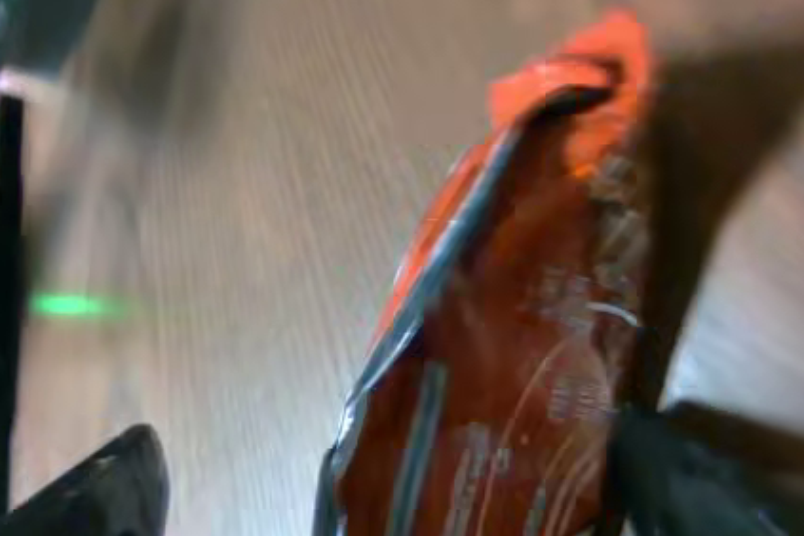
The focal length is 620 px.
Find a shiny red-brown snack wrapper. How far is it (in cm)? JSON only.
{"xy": [462, 468], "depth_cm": 7.8}
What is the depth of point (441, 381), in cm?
7.8
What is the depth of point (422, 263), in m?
0.081
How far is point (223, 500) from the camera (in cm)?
17.0
